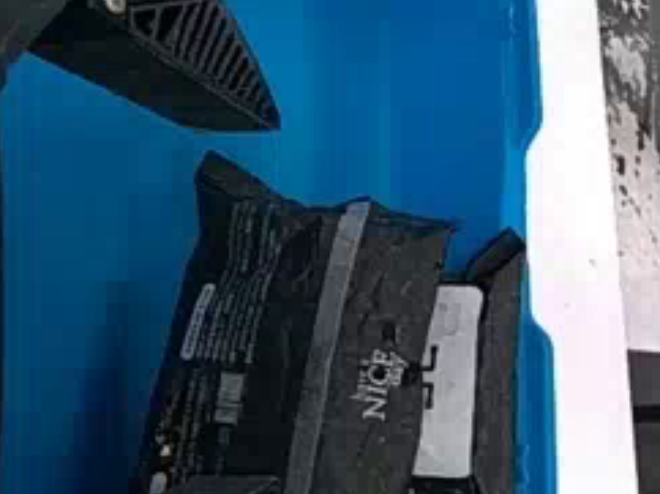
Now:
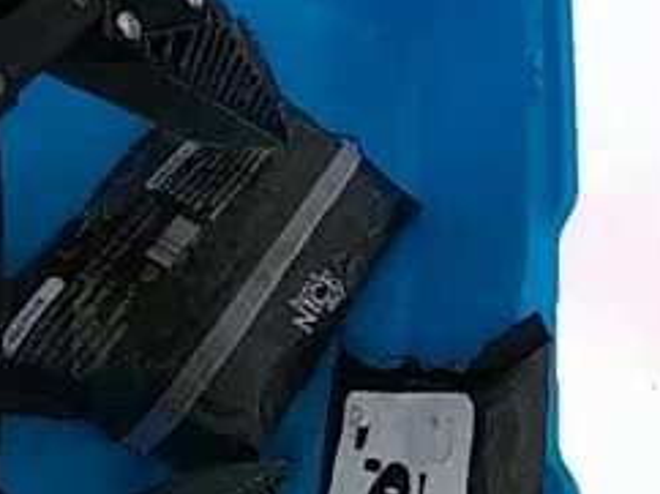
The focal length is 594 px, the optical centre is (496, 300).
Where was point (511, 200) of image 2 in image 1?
[490, 122]
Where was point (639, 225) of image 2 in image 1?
[555, 172]
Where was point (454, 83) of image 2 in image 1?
[430, 26]
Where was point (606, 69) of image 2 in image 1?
hidden
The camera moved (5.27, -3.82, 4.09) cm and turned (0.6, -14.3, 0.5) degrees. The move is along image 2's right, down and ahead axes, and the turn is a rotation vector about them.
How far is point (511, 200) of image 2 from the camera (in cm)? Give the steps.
Same point in image 1: (490, 122)
Lens distortion: small
Without the rotation = (490, 122) rotated by (-0.6, 14.3, -0.5) degrees = (639, 123)
Parallax in x = 639 − 511 = 128 px
Pixels from centre = 639 − 496 = 143 px
Depth = (focal length × move right − pixels from centre × move ahead) ÷ parallax = (594 × 5.27 − 143 × 4.09) ÷ 128 = (3130.38 − 584.87) ÷ 128 = 2545.51 ÷ 128 = 19.9 cm
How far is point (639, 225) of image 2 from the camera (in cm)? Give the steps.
Same point in image 1: (555, 172)
Lens distortion: small
Without the rotation = (555, 172) rotated by (-0.6, 14.3, -0.5) degrees = (710, 170)
Parallax in x = 710 − 639 = 71 px
Pixels from centre = 710 − 496 = 214 px
Depth = (focal length × move right − pixels from centre × move ahead) ÷ parallax = (594 × 5.27 − 214 × 4.09) ÷ 71 = (3130.38 − 875.26) ÷ 71 = 2255.12 ÷ 71 = 31.8 cm
